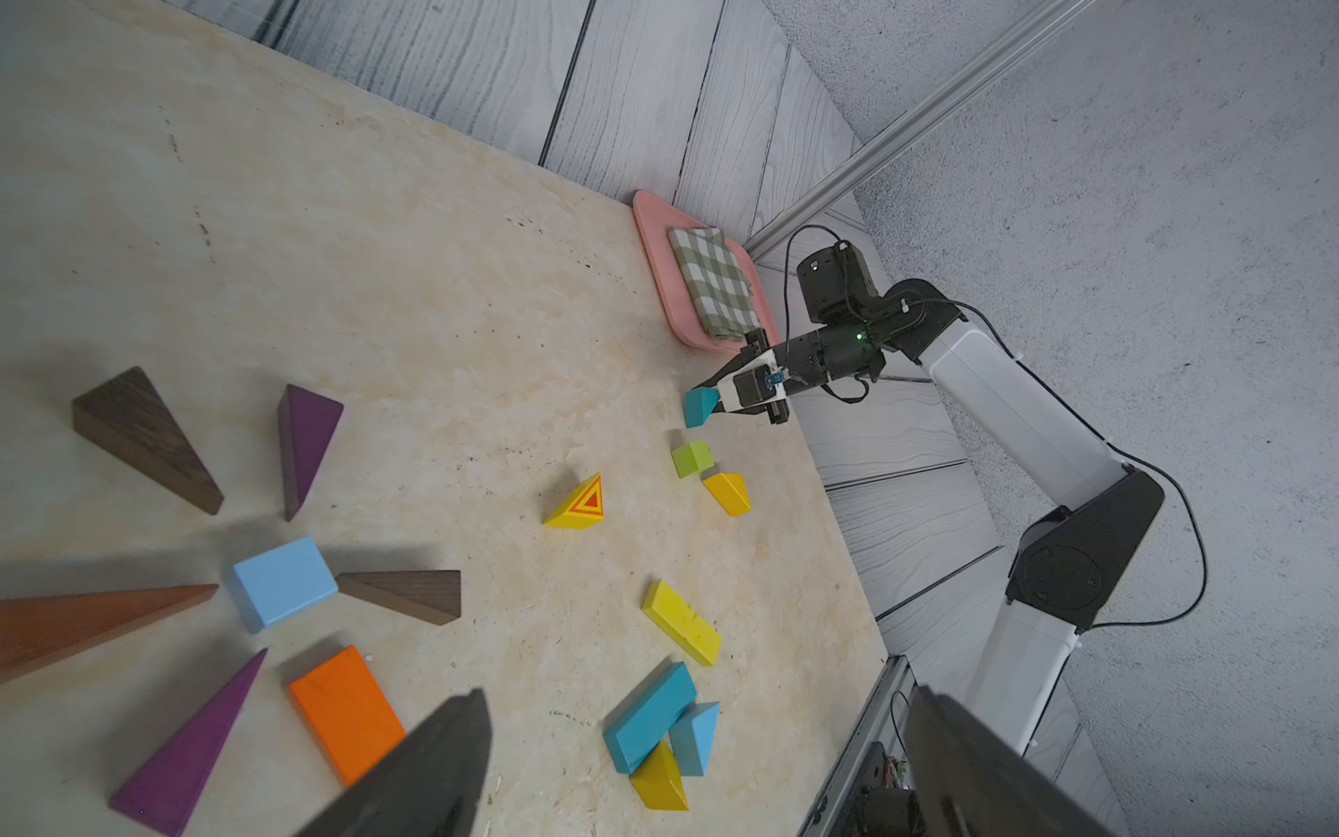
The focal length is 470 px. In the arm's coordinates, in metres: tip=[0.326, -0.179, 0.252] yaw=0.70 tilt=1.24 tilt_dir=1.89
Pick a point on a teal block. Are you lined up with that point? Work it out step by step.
Teal block: at (634, 734)
Going straight down, the gripper lands at: (339, 758)
Gap right in the image ≈ 0.186 m
Gap up in the image ≈ 0.021 m
Image right, in the arm's axes = (cos(yaw), sin(yaw)) = (cos(0.70), sin(0.70)) = (0.765, 0.644)
Image up, in the arm's axes = (-sin(yaw), cos(yaw)) = (-0.644, 0.765)
Move = gap right · image right + gap up · image up = 0.186 · (0.765, 0.644) + 0.021 · (-0.644, 0.765) = (0.129, 0.136) m
New position = tip + move = (0.326, -0.179) + (0.129, 0.136) = (0.455, -0.043) m
Length of the move = √(0.129² + 0.136²) = 0.187 m
Lined up (within 0.02 m)? 0.187 ≥ 0.02, so no
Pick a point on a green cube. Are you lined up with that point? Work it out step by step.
Green cube: at (694, 455)
Going straight down, the gripper lands at: (339, 758)
Gap right in the image ≈ 0.230 m
Gap up in the image ≈ 0.260 m
Image right, in the arm's axes = (cos(yaw), sin(yaw)) = (cos(0.70), sin(0.70)) = (0.765, 0.644)
Image up, in the arm's axes = (-sin(yaw), cos(yaw)) = (-0.644, 0.765)
Move = gap right · image right + gap up · image up = 0.230 · (0.765, 0.644) + 0.260 · (-0.644, 0.765) = (0.009, 0.347) m
New position = tip + move = (0.326, -0.179) + (0.009, 0.347) = (0.335, 0.168) m
Length of the move = √(0.009² + 0.347²) = 0.347 m
Lined up (within 0.02 m)? 0.347 ≥ 0.02, so no
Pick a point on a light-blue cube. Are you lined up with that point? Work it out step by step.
Light-blue cube: at (286, 579)
Going straight down, the gripper lands at: (339, 758)
Gap right in the image ≈ -0.050 m
Gap up in the image ≈ 0.063 m
Image right, in the arm's axes = (cos(yaw), sin(yaw)) = (cos(0.70), sin(0.70)) = (0.765, 0.644)
Image up, in the arm's axes = (-sin(yaw), cos(yaw)) = (-0.644, 0.765)
Move = gap right · image right + gap up · image up = -0.050 · (0.765, 0.644) + 0.063 · (-0.644, 0.765) = (-0.079, 0.016) m
New position = tip + move = (0.326, -0.179) + (-0.079, 0.016) = (0.247, -0.163) m
Length of the move = √((-0.079)² + 0.016²) = 0.081 m
Lined up (within 0.02 m)? 0.081 ≥ 0.02, so no
